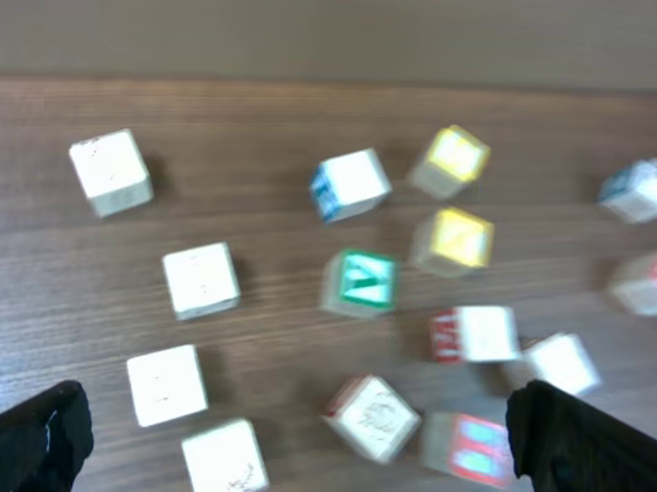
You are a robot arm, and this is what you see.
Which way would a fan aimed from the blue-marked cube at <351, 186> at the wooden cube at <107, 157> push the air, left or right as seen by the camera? Left.
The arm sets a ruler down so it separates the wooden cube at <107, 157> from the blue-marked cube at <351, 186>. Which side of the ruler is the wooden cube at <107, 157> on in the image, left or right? Left.
